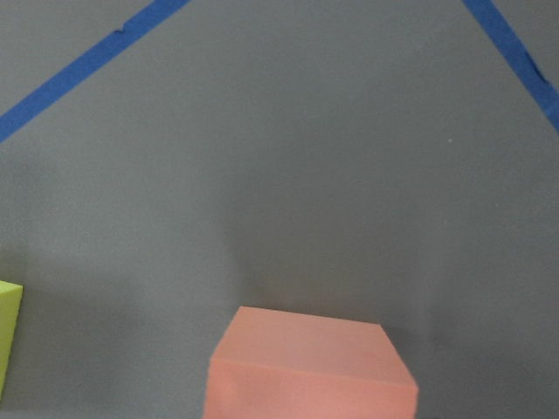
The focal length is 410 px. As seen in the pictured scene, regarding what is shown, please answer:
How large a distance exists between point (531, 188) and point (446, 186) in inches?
1.43

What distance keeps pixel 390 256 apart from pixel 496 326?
0.055 meters

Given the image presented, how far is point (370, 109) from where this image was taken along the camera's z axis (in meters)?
0.177

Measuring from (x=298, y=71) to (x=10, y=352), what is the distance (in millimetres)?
185

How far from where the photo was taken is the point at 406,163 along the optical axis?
17.7 centimetres

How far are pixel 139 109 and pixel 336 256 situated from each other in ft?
0.361

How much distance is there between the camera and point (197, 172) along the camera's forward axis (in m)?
0.182

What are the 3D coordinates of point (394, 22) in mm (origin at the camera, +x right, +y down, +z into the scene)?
(50, -82, 176)

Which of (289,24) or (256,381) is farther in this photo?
(289,24)

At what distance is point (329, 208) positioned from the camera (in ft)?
0.588

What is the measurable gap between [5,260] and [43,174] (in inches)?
1.74

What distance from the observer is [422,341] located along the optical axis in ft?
0.587

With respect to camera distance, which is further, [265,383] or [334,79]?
[334,79]

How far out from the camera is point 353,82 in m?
0.177

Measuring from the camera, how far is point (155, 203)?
0.601 feet

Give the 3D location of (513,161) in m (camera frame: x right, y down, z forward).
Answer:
(0.101, -0.021, 0.175)

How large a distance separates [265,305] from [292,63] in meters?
0.108

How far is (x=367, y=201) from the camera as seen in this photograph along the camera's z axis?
0.585ft

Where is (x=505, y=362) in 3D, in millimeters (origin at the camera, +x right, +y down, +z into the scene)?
(99, 67, 177)

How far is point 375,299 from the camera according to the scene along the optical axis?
0.180 m

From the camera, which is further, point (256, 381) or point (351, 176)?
point (351, 176)
